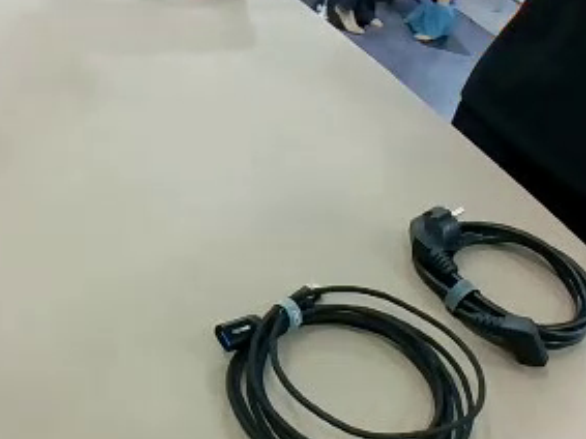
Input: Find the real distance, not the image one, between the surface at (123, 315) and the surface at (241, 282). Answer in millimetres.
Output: Measured point to point, the surface at (123, 315) and the surface at (241, 282) are 90 millimeters apart.
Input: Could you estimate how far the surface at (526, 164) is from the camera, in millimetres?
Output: The picture puts the surface at (526, 164) at a depth of 835 millimeters.
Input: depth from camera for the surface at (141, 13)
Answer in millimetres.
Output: The z-distance from the camera to the surface at (141, 13) is 855 millimeters.
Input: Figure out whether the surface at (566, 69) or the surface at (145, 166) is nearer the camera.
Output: When the surface at (145, 166) and the surface at (566, 69) are compared by distance to the camera, the closer is the surface at (145, 166).
